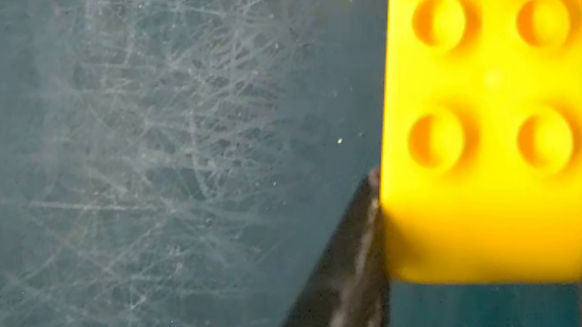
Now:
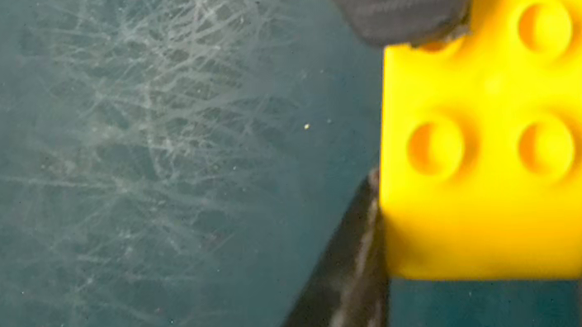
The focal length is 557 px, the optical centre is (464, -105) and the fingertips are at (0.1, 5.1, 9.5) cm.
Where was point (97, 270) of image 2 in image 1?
[150, 288]
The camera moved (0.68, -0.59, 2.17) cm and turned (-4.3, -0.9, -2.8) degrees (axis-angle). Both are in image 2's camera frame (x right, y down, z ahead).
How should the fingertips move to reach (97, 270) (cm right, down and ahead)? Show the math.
Match in image 1: (150, 288)
Lens distortion: small
Without the rotation = (150, 288) rotated by (4.3, 0.9, 2.8) degrees = (159, 211)
Shift in x = 159 - 97 = 62 px
Pixels from centre = 159 - 464 = -305 px
Depth = (focal length · move right - pixels from centre · move ahead) / shift = (557 · 0.68 - (-305) · 2.17) / 62 = (378.76 - (-661.85)) / 62 = 1040.61 / 62 = 16.8 cm
Right of the camera ≈ -11.1 cm
Down from the camera ≈ 10.6 cm
Offset = (right, down, depth) - fingertips = (-11.1, 10.6, 16.8) - (0.1, 5.1, 9.5) = (-11.2, 5.5, 7.3) cm
Between the fingers? no
